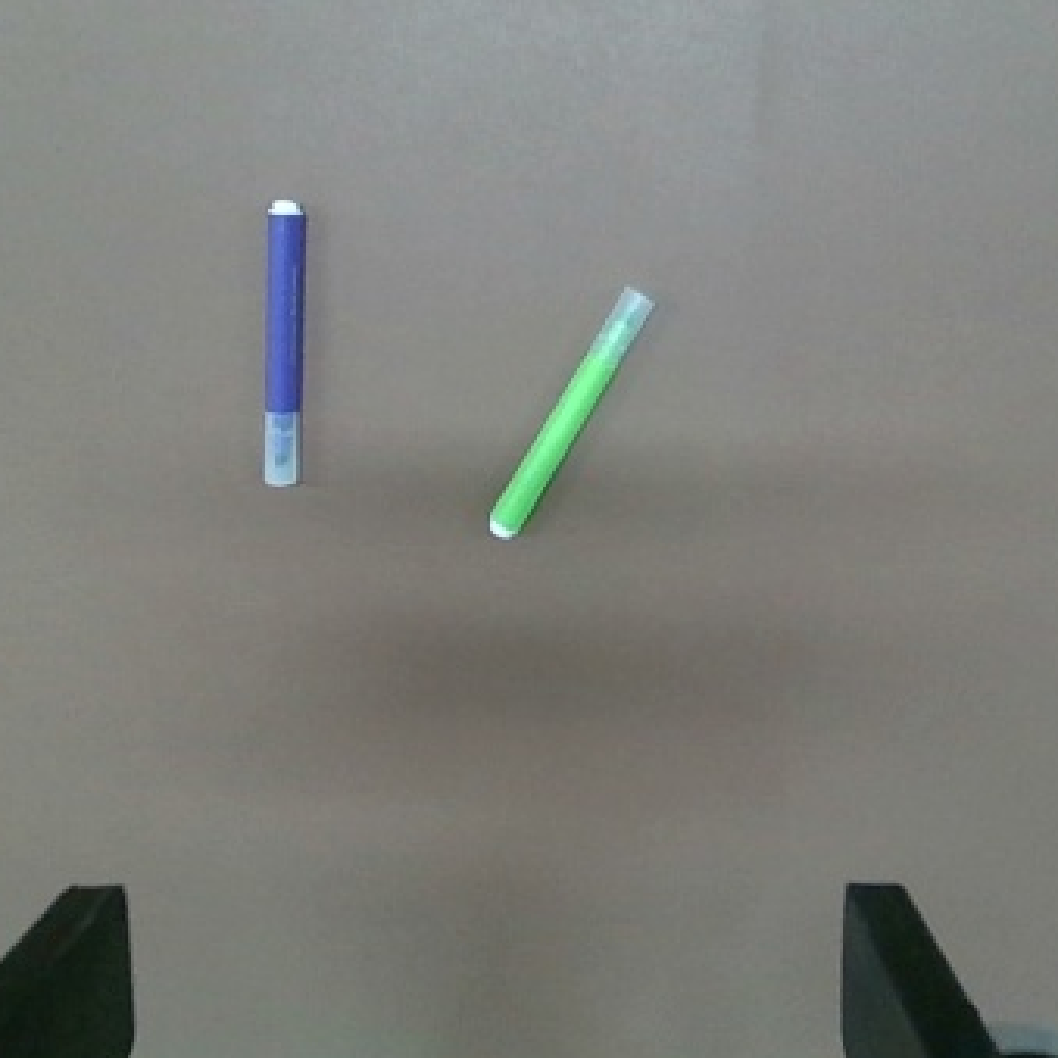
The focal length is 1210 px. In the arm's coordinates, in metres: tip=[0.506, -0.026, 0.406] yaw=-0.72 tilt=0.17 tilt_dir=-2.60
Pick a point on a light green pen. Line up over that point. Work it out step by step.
Light green pen: at (572, 413)
Where the gripper would land: (585, 377)
Gap right in the image ≈ -0.006 m
Gap up in the image ≈ -0.016 m
Image right, in the arm's axes = (cos(yaw), sin(yaw)) = (cos(-0.72), sin(-0.72)) = (0.752, -0.659)
Image up, in the arm's axes = (-sin(yaw), cos(yaw)) = (0.659, 0.752)
Move = gap right * image right + gap up * image up = -0.006 * (0.752, -0.659) + (-0.016) * (0.659, 0.752) = (-0.015, -0.008) m
Goal = tip + move = (0.506, -0.026) + (-0.015, -0.008) = (0.491, -0.034) m
Distance to move = sqrt((-0.015)^2 + (-0.008)^2) = 0.017 m
Lined up before moving (within 0.02 m)? 0.017 < 0.02, so yes
